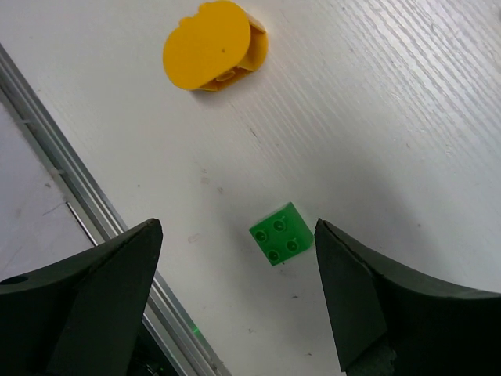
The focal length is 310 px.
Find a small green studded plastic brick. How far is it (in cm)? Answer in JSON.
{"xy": [282, 235], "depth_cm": 20.7}
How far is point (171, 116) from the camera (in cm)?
24.0
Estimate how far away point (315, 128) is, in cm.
20.1
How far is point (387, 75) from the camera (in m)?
0.18
